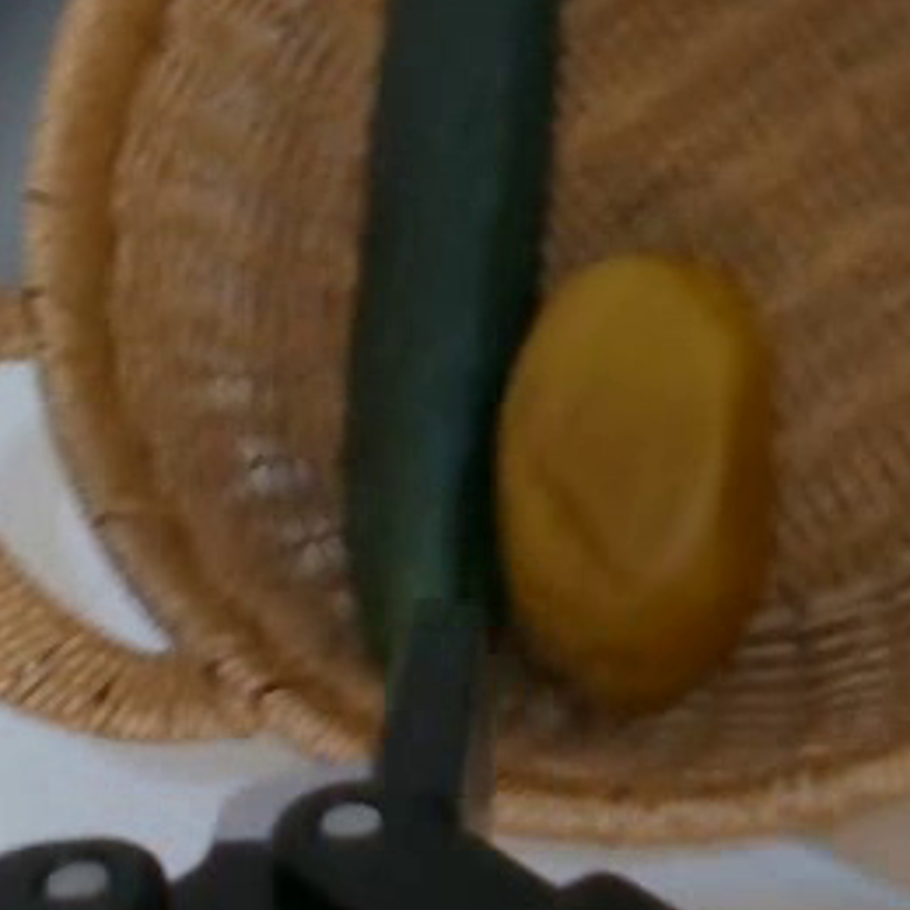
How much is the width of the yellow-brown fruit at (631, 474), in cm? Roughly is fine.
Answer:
5 cm.
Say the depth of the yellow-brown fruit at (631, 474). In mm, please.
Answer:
400 mm.
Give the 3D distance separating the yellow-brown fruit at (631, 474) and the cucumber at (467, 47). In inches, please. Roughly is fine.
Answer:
4 in.
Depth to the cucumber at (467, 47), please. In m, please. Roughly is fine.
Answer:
0.43 m.
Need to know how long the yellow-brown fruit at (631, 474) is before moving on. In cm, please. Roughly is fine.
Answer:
9 cm.
